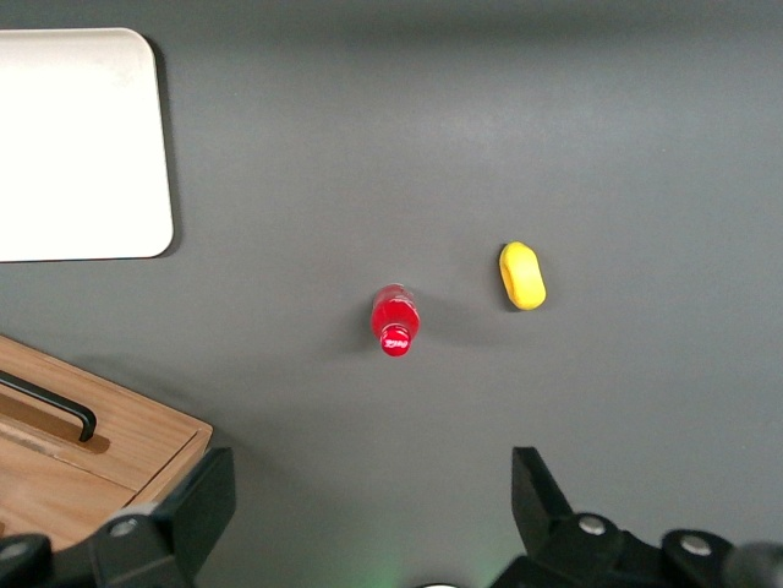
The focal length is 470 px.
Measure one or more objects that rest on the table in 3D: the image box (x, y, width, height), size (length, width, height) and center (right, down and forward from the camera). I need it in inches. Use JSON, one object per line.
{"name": "red bottle", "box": [371, 284, 49, 72], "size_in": [2.0, 1.8, 6.4], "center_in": [0.1, 0.9, 21.2]}
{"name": "yellow object", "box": [499, 241, 47, 69], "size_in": [3.2, 1.7, 2.0], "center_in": [6.3, -1.0, 23.3]}

